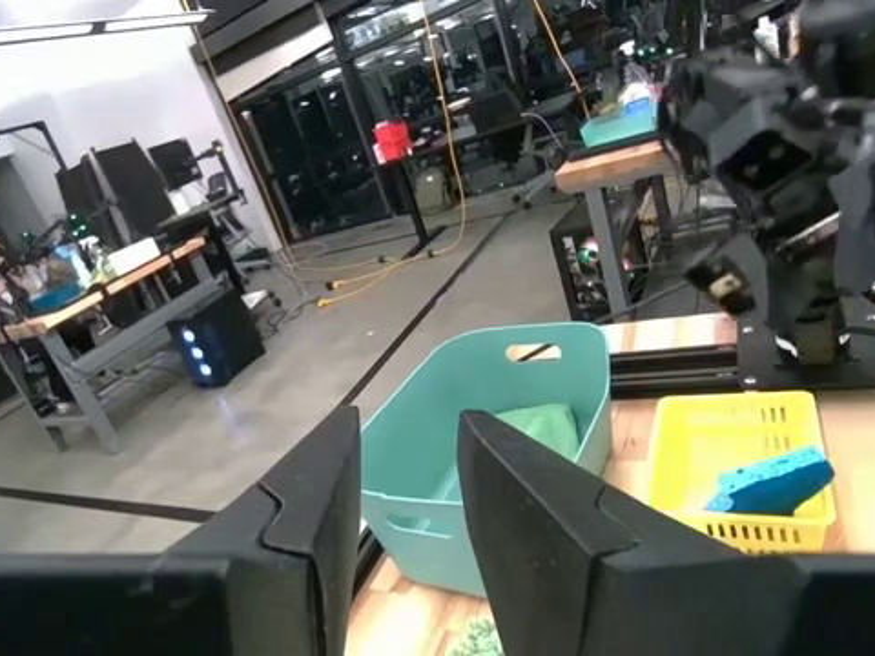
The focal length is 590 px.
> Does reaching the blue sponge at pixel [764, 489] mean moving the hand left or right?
Right.
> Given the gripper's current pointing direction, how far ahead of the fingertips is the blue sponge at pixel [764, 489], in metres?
0.256 metres.
